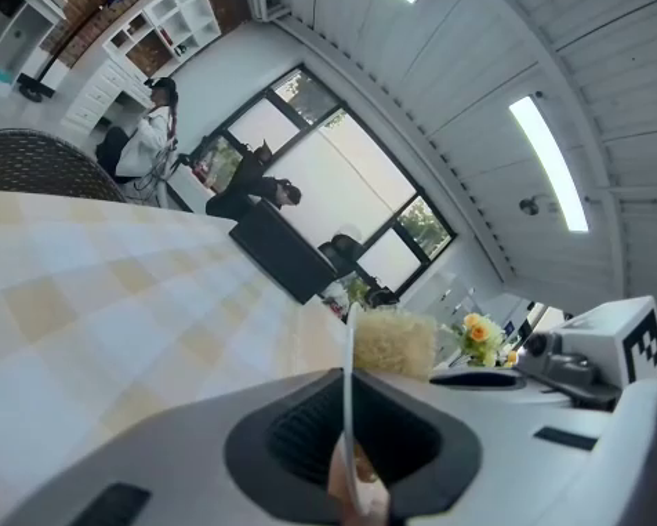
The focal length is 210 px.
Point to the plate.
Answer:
[348, 372]

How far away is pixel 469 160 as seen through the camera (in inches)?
79.66

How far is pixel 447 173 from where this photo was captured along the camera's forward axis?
94.57 inches

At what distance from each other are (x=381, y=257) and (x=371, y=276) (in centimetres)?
30.2

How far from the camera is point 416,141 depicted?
233.3 cm

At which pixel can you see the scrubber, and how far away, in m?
[391, 334], 0.112 m

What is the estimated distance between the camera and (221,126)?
2420 mm

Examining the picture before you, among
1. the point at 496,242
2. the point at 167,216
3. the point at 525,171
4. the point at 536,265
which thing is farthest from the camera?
the point at 496,242

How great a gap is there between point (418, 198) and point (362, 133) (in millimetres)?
1225

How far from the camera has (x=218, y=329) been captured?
6.48 inches

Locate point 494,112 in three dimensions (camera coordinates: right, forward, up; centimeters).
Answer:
(148.5, 132.0, 140.1)

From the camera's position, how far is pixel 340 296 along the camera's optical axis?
271.2 centimetres

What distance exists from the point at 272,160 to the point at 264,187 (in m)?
1.064

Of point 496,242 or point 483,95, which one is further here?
point 496,242

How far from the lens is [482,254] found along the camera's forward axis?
268.6 cm

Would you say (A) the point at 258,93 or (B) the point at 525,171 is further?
(A) the point at 258,93

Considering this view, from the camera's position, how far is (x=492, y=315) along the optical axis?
2.707m

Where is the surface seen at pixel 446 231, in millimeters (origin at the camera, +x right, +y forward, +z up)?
(1769, 2839, 488)

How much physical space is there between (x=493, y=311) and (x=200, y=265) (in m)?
3.789
